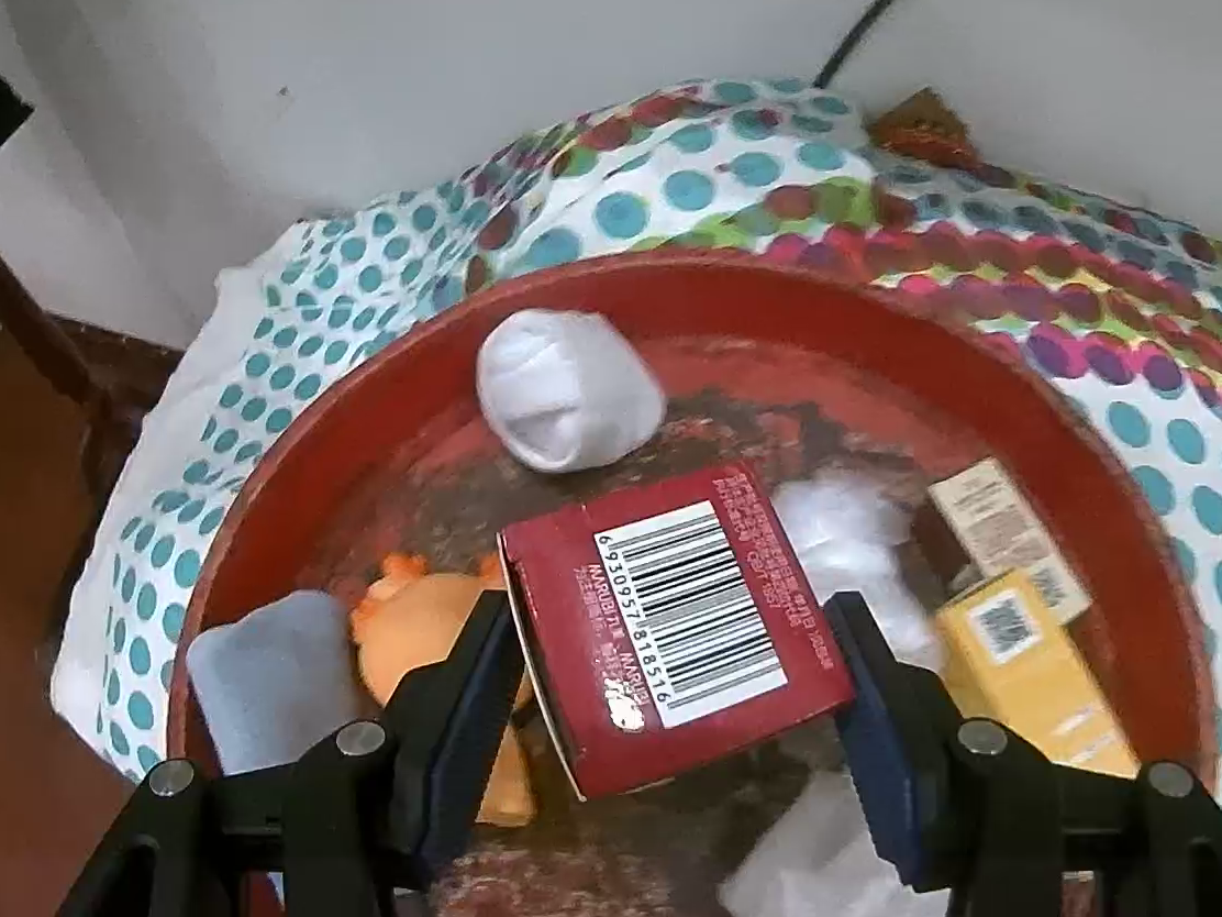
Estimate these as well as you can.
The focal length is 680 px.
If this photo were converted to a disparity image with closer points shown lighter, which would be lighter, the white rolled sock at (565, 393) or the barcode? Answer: the barcode
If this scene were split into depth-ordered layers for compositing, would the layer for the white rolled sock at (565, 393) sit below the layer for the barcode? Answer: yes
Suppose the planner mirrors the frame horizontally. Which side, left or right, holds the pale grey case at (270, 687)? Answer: right
